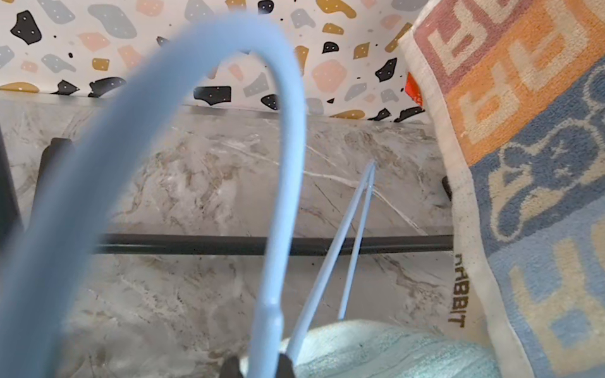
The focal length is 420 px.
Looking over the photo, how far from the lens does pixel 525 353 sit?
0.242 m

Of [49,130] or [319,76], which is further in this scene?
[319,76]

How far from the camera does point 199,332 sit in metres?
0.428

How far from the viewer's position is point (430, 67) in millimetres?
318

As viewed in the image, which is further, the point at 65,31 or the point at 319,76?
the point at 319,76

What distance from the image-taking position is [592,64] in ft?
0.736

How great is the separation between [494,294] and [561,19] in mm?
147

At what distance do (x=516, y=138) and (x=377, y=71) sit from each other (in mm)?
404

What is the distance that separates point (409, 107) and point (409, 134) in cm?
4.3

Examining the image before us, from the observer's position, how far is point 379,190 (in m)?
0.632

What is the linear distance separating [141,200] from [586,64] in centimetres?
41.8

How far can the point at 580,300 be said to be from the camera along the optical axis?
23.1 centimetres

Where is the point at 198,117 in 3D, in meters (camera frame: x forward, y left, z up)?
(0.579, 0.149, 0.094)

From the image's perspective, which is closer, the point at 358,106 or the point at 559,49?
the point at 559,49

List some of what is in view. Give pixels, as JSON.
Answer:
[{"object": "thin blue wire hanger", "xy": [291, 138]}]

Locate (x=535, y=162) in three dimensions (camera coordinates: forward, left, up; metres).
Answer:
(0.252, -0.125, 0.015)

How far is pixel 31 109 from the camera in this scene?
1.592ft

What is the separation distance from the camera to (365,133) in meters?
0.692
